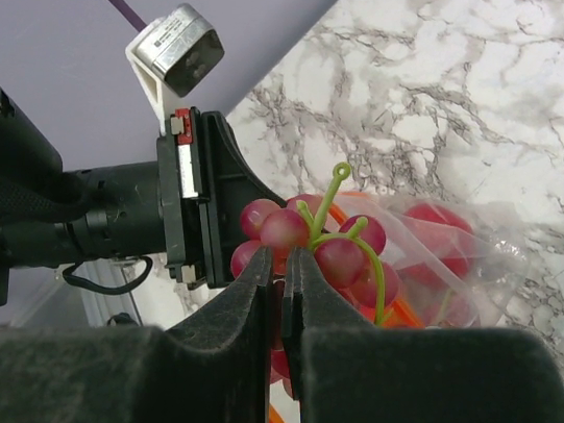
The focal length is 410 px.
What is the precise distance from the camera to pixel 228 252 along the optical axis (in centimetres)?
23.4

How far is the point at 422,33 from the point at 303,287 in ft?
1.67

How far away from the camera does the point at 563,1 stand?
0.43m

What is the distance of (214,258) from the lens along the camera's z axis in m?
0.23

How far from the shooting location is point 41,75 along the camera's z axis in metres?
0.53

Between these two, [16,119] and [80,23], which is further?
[80,23]

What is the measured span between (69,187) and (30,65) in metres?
0.39

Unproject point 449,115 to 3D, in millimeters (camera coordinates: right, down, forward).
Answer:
(191, -110, 456)

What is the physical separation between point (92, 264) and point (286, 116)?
0.42m

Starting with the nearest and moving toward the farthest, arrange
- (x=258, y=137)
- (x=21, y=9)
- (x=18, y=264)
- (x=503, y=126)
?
(x=18, y=264)
(x=503, y=126)
(x=21, y=9)
(x=258, y=137)

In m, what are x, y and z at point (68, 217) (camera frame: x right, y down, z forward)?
(-0.112, 0.003, 0.220)

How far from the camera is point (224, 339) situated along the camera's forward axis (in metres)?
0.07

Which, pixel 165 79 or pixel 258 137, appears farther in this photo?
pixel 258 137

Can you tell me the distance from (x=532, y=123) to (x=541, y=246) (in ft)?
0.43

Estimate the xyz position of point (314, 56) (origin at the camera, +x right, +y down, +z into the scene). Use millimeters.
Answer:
(48, -229, 600)

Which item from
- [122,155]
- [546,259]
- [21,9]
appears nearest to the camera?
[546,259]

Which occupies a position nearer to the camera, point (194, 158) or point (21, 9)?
point (194, 158)

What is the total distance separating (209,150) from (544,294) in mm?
317

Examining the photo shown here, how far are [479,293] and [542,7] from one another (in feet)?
1.09

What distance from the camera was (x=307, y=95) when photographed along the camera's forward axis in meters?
0.58

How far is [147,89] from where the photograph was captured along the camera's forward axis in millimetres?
235

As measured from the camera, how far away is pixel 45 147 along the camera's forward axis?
20.9cm

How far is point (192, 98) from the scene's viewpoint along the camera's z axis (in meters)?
0.65
